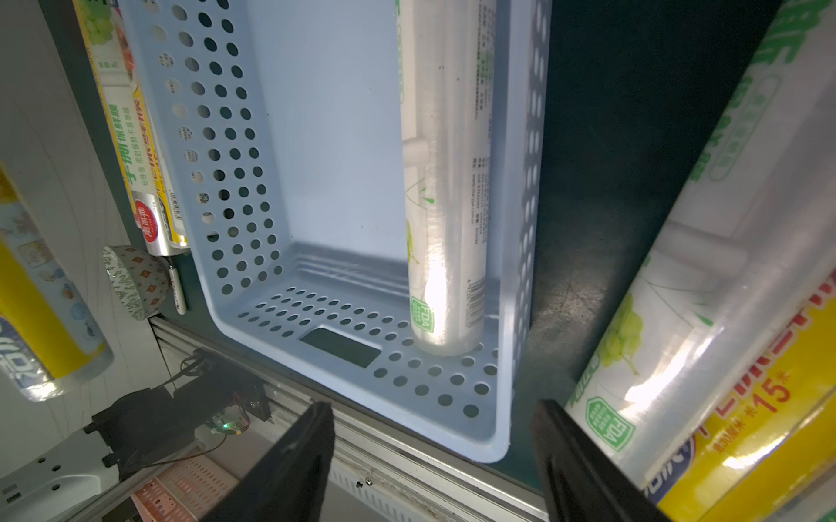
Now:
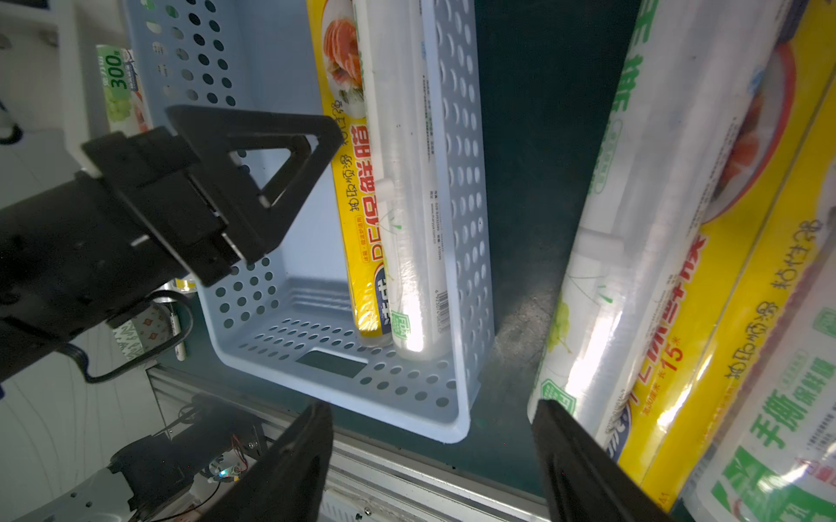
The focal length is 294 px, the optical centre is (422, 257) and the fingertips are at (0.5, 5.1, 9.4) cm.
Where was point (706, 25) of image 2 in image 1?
out of view
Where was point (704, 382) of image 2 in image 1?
[806, 430]
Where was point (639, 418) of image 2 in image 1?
[705, 452]
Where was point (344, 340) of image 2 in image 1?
[354, 319]
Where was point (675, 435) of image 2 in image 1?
[753, 482]
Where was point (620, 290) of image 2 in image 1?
[726, 311]
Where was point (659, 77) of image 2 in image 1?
out of view
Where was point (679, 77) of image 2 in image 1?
out of view
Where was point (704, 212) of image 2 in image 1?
out of view
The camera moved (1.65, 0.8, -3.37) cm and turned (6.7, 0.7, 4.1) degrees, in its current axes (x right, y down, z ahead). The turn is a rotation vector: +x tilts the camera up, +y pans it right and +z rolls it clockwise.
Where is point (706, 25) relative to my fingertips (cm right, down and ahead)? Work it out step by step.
Match in image 1: out of view, so can't triangulate
Depth by eye ≈ 10.7 cm
Right of the camera ≈ 10.4 cm
Down from the camera ≈ -7.9 cm
Offset = (right, down, depth) - fingertips = (10.4, -7.9, 10.7) - (0.5, 5.1, 9.4) = (9.9, -13.0, 1.3) cm
Between the fingers? no
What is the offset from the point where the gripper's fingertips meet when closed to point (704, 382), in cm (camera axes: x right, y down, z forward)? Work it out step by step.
Match in image 1: (806, 430)
Lens distortion: small
With the camera's turn undone = (806, 430) rotated by (-6.7, -0.7, -4.1) degrees = (837, 446)
Parallax in x = 837 - 704 = 133 px
Pixels from centre = 837 - 422 = 415 px
Depth = (focal length · move right - pixels from centre · move ahead) / parallax = (294 · 1.65 - 415 · (-3.37)) / 133 = (485.1 - (-1398.55)) / 133 = 1883.65 / 133 = 14.2 cm
Right of the camera ≈ 13.7 cm
Down from the camera ≈ 5.7 cm
Offset = (right, down, depth) - fingertips = (13.7, 5.7, 14.2) - (0.5, 5.1, 9.4) = (13.2, 0.6, 4.8) cm
Between the fingers? no
